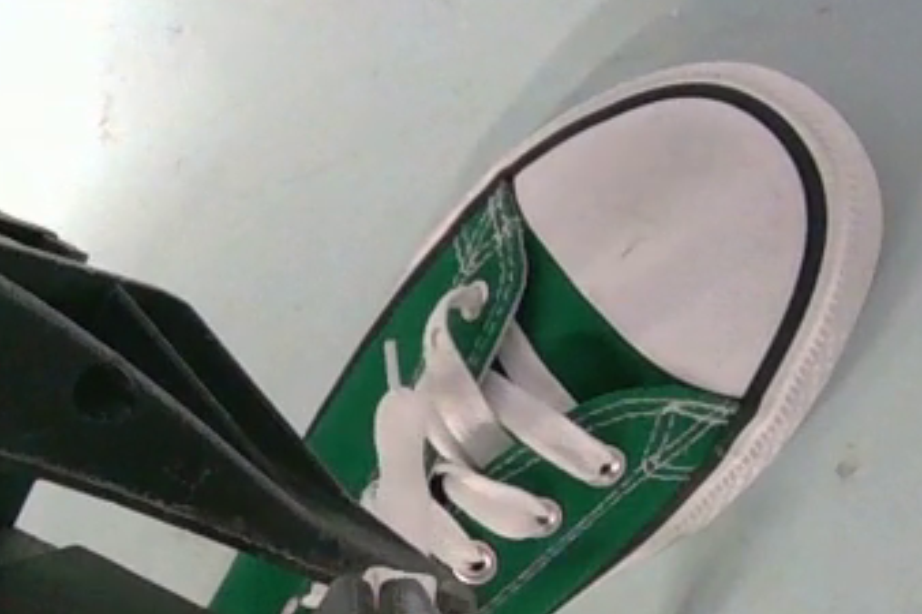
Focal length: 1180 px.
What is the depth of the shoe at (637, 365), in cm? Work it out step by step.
Actual size: about 9.0 cm
Edges: (494, 173), (736, 496)
Size in the image = sqrt((736 - 494)^2 + (496 - 173)^2) = 404 px
Depth = focal length * actual size / size in the image = 1180 * 9.0 / 404 = 26.3 cm
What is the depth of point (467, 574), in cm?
25.5
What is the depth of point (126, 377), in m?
0.152
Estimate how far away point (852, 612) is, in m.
0.270
